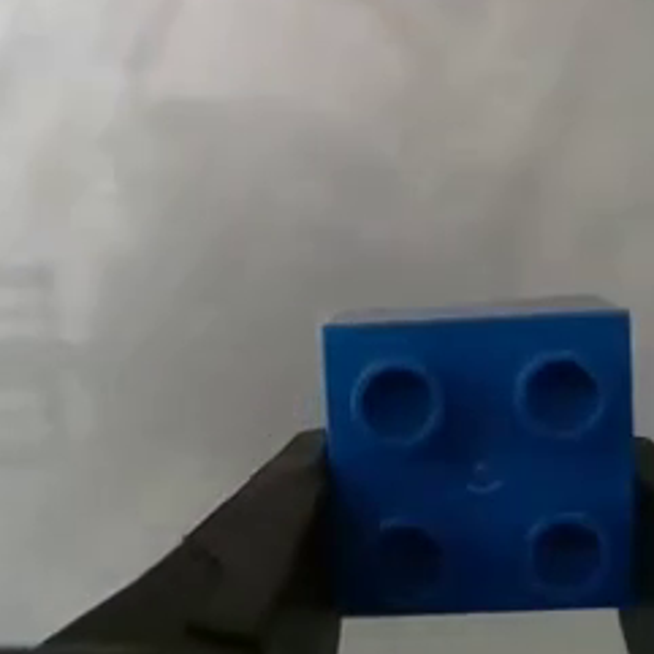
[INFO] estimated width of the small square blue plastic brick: 3.0 centimeters
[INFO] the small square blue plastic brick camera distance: 8.6 centimeters
